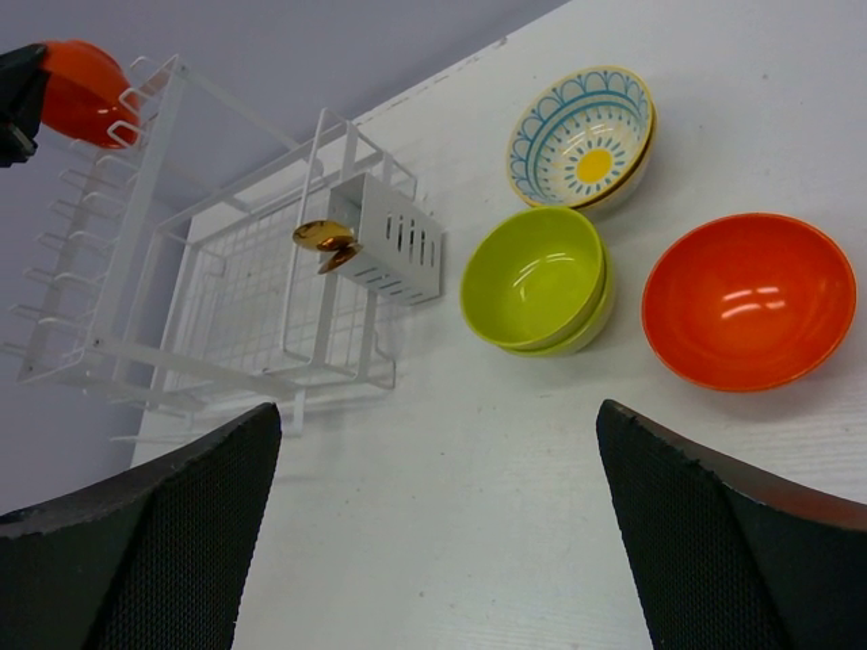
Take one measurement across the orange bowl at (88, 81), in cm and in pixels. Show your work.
Actual size ≈ 8.4 cm
Edge pixels: (88, 43), (90, 140)
Size in the image = √((90 − 88)² + (140 − 43)²) = 97 px
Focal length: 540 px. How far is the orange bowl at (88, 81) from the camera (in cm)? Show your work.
Distance = focal length × actual size ÷ size in the image = 540 × 8.4 ÷ 97 = 46.8 cm
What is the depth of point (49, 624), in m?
0.063
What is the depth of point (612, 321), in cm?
41.6
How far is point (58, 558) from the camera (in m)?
0.062
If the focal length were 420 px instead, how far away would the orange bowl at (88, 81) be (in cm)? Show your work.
Distance = focal length × actual size ÷ size in the image = 420 × 8.4 ÷ 97 = 36.4 cm
